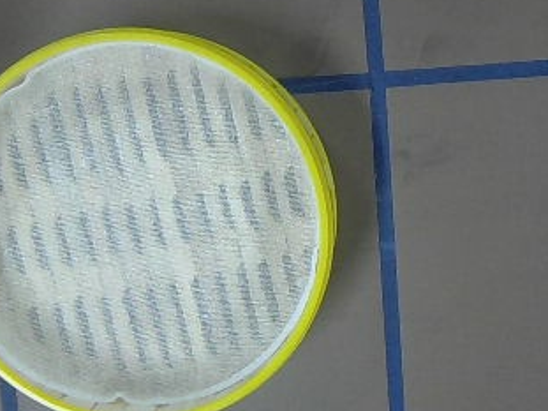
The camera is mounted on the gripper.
Question: How far does the camera sit from the spot at pixel (238, 18)? Round it.
Answer: 49 cm

Question: Is the spot at pixel (436, 403) less than 20 cm from the camera? Reply YES or NO.
Answer: NO

Question: Please report the distance between the lens and the spot at pixel (362, 66). Round it.
Answer: 49 cm

Question: Where along the depth axis is the spot at pixel (337, 157), counting from the camera? Round it.
Answer: 50 cm

